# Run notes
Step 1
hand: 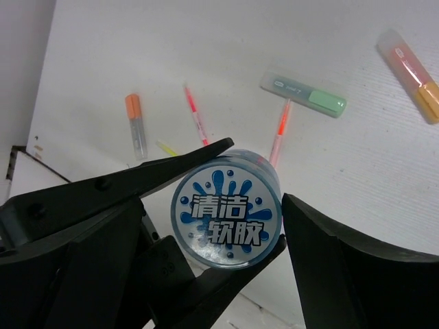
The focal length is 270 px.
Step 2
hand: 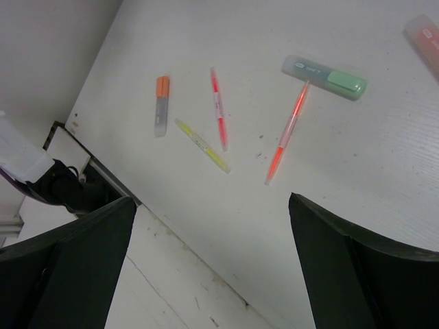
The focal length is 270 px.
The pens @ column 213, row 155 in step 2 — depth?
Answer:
Roughly 43.4 cm from the viewpoint.
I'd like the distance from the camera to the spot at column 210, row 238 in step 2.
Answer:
I'd estimate 41.4 cm.
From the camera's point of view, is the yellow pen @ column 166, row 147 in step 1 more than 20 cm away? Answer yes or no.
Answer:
Yes
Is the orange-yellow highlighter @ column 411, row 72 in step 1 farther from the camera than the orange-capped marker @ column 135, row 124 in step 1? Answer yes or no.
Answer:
No
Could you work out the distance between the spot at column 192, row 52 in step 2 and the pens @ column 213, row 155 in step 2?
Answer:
Roughly 21.2 cm in a straight line.
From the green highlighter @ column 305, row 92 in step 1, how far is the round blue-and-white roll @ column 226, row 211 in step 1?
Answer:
I'd say 26.5 cm.
